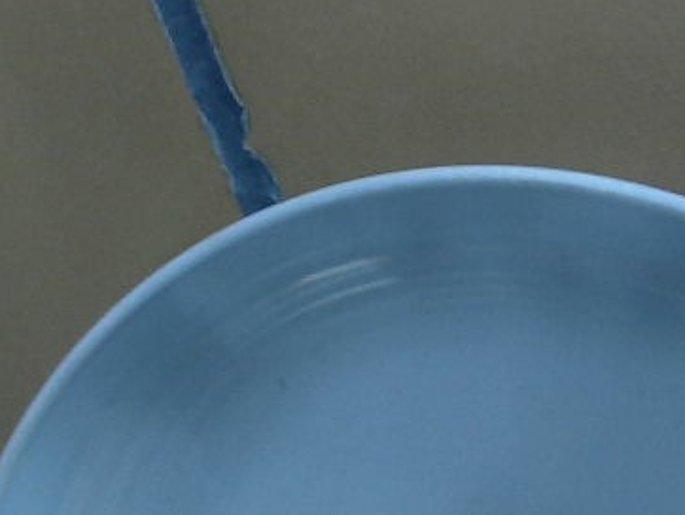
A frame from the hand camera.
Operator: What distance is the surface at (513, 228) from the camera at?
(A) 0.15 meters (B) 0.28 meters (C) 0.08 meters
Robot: (A)
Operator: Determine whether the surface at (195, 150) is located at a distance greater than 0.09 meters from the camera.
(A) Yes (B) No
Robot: (A)
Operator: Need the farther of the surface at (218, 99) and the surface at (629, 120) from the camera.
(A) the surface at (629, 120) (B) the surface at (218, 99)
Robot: (B)
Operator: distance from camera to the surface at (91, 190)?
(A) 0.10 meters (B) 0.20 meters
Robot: (B)
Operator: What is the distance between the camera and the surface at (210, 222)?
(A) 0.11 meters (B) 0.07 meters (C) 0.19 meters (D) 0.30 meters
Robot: (C)
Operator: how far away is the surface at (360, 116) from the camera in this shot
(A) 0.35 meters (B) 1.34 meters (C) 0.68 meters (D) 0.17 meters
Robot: (D)
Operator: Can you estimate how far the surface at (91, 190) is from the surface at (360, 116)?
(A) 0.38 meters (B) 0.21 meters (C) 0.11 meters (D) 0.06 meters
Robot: (D)
